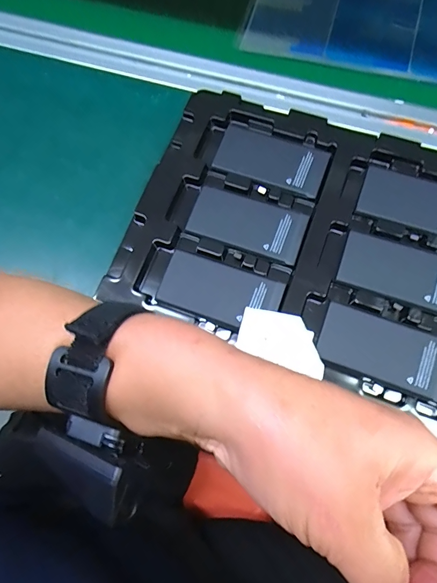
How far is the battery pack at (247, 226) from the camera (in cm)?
28.8
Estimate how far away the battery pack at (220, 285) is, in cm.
27.3
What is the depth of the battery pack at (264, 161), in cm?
30.2
